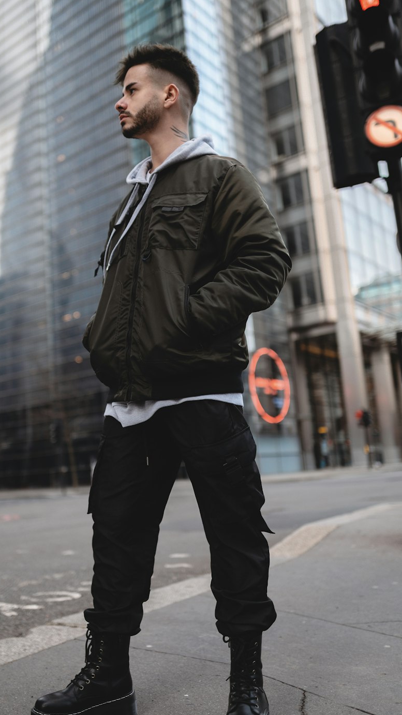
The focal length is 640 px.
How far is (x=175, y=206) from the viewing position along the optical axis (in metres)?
2.00

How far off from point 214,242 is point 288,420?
117 feet

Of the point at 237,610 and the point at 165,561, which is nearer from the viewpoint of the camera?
the point at 237,610

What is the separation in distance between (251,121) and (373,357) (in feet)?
56.3

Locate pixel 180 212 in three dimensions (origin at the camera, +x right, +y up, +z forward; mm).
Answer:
(-64, 447, 1985)

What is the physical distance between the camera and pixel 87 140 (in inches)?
1615

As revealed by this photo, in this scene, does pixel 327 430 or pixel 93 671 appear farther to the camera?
pixel 327 430

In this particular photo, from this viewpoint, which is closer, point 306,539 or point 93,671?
point 93,671

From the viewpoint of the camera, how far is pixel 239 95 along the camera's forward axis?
39984 millimetres

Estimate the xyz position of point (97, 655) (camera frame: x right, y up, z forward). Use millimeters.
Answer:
(-305, -874, 1886)

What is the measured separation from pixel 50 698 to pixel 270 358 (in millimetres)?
35050

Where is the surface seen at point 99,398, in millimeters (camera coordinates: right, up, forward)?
(-5843, -2324, 36730)

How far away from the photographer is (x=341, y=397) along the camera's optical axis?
38464mm

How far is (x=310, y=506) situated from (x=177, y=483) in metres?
16.9

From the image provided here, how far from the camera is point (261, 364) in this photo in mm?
35315

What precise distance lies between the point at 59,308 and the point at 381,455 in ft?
71.9

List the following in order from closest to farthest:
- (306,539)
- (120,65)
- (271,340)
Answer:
(120,65)
(306,539)
(271,340)

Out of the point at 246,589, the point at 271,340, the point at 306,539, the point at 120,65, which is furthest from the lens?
the point at 271,340

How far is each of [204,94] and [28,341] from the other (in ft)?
64.3

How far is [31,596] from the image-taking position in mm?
4001

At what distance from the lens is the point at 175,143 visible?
225 cm

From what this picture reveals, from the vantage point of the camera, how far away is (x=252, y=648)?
179cm

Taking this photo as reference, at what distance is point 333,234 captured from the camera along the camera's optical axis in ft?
127
